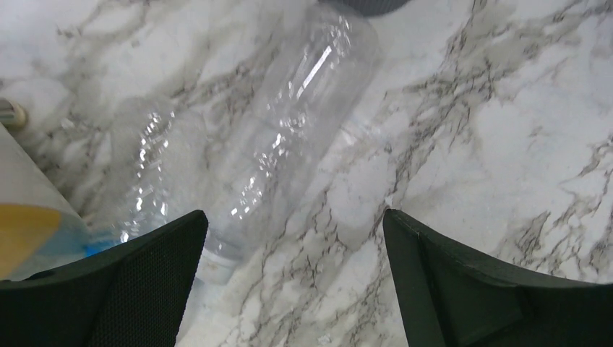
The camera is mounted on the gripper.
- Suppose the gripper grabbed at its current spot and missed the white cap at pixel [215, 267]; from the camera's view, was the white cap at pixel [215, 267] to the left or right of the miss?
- left
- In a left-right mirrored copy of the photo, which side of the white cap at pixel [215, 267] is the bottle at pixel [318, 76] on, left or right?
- left
